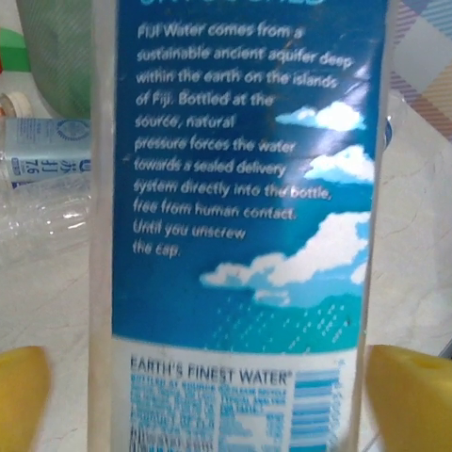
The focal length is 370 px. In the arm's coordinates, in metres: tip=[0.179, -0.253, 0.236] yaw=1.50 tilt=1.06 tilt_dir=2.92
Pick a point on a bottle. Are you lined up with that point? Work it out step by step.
Bottle: pixel (240, 226)
Spot straight below the gripper: (205, 367)
Error right in the picture ≈ -0.008 m (measured in the arm's xy plane; from this camera angle, the point appears right of the landing spot)
Error up in the picture ≈ 0.010 m
Picture right, in the arm's axes = (cos(yaw), sin(yaw)) = (cos(1.50), sin(1.50)) = (0.071, 0.997)
Picture up, in the arm's axes = (-sin(yaw), cos(yaw)) = (-0.997, 0.071)
Move = error right · picture right + error up · picture up = -0.008 · (0.071, 0.997) + 0.010 · (-0.997, 0.071) = (-0.011, -0.007) m
Target = tip + move = (0.179, -0.253) + (-0.011, -0.007) = (0.168, -0.260) m
Distance to move = √((-0.011)² + (-0.007)²) = 0.013 m
Lined up (within 0.02 m)? 0.013 < 0.02, so yes
